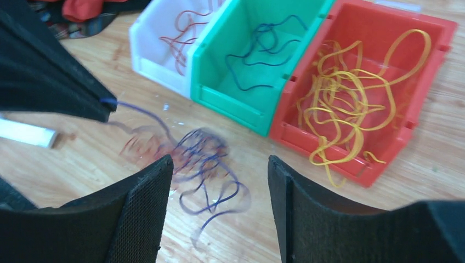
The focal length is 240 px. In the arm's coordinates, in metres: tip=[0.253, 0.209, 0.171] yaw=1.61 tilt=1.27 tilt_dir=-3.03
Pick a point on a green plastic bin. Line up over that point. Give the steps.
Green plastic bin: at (247, 106)
Where the gripper would land: (254, 194)
Gap right in the image ~ 0.001 m
Gap up in the image ~ 0.098 m
Image right, in the arm's axes = (cos(yaw), sin(yaw)) = (cos(1.61), sin(1.61)) = (-0.039, 0.999)
Image up, in the arm's axes = (-sin(yaw), cos(yaw)) = (-0.999, -0.039)
Move = gap right * image right + gap up * image up = 0.001 * (-0.039, 0.999) + 0.098 * (-0.999, -0.039) = (-0.098, -0.003) m
Goal = tip + move = (0.253, 0.209) + (-0.098, -0.003) = (0.155, 0.206) m
Distance to move = sqrt((-0.098)**2 + (-0.003)**2) = 0.098 m
Already lined up (within 0.02 m)? 0.098 >= 0.02, so no
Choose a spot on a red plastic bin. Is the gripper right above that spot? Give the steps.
Red plastic bin: at (361, 20)
Where the gripper would land: (254, 194)
Gap right in the image ~ 0.140 m
Gap up in the image ~ 0.185 m
Image right, in the arm's axes = (cos(yaw), sin(yaw)) = (cos(1.61), sin(1.61)) = (-0.039, 0.999)
Image up, in the arm's axes = (-sin(yaw), cos(yaw)) = (-0.999, -0.039)
Move = gap right * image right + gap up * image up = 0.140 * (-0.039, 0.999) + 0.185 * (-0.999, -0.039) = (-0.190, 0.133) m
Goal = tip + move = (0.253, 0.209) + (-0.190, 0.133) = (0.063, 0.342) m
Distance to move = sqrt((-0.190)**2 + 0.133**2) = 0.232 m
Lined up (within 0.02 m)? 0.232 >= 0.02, so no
